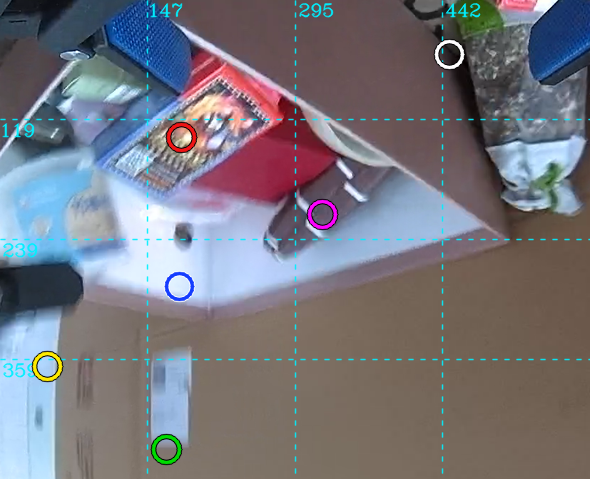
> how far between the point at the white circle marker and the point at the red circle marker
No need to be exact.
7 inches
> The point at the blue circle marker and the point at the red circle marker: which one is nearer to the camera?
the point at the red circle marker
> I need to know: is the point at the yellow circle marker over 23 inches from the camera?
yes
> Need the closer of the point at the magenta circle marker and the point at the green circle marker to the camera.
the point at the magenta circle marker
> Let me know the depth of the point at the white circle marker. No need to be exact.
12 inches
